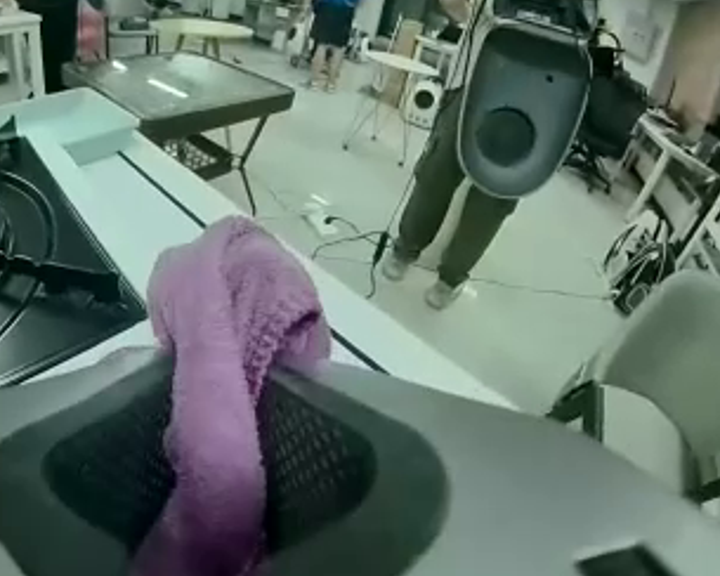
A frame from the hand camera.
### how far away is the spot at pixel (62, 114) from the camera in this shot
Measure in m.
Approximately 0.341 meters.

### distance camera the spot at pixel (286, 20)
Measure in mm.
4037 millimeters.

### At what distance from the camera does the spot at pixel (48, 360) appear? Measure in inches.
4.5 inches.

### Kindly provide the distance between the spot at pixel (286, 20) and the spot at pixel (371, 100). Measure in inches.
I'd say 82.4 inches.

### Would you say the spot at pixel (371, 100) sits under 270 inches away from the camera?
yes

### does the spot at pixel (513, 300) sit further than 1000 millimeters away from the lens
yes

